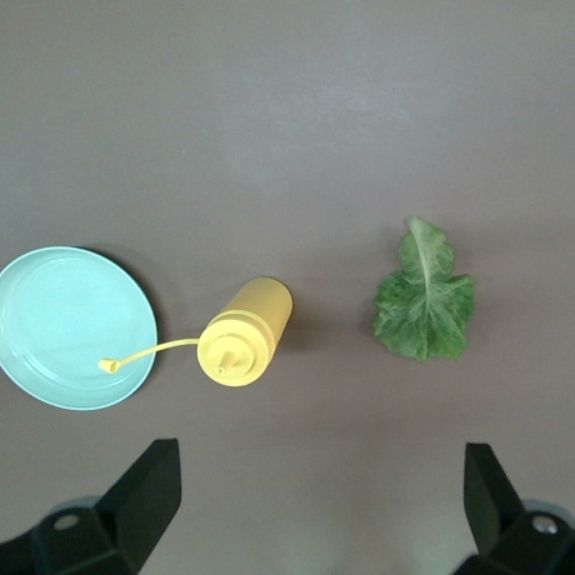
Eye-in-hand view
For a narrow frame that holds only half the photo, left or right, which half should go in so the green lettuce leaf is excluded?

left

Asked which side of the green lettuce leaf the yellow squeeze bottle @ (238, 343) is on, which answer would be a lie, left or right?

right

